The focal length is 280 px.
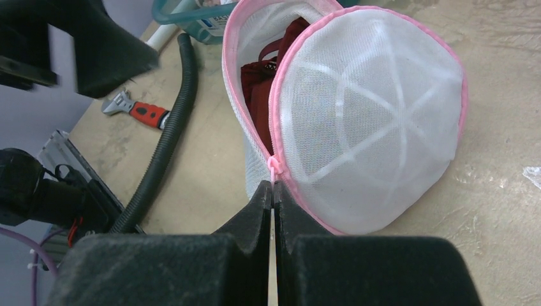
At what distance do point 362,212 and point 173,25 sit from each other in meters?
0.546

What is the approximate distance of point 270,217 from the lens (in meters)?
0.097

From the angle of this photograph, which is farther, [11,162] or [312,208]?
[11,162]

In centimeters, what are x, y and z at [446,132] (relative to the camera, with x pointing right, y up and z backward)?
(11.3, 1.7, -18.1)

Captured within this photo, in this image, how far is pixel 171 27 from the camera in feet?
1.800

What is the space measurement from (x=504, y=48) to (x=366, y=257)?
31.0 cm

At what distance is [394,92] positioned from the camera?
0.163 metres

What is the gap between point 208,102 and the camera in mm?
418

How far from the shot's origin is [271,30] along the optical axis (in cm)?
20.0

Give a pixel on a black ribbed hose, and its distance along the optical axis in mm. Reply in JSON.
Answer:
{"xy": [163, 153], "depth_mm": 384}

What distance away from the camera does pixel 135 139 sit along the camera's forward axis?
0.474 metres

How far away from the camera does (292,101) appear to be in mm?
150

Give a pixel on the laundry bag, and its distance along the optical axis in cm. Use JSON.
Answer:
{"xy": [370, 127], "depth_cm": 15.8}

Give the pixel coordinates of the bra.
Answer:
(258, 83)

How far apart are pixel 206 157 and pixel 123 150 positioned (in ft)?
0.670

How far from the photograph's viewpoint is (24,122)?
591 mm

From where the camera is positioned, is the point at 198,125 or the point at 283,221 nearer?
the point at 283,221

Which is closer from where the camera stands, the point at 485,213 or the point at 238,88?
the point at 238,88

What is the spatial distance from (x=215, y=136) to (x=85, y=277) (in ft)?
1.171

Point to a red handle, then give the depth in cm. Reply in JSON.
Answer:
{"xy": [143, 113], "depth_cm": 46.5}

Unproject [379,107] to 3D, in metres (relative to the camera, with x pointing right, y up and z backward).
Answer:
(0.060, 0.029, -0.159)
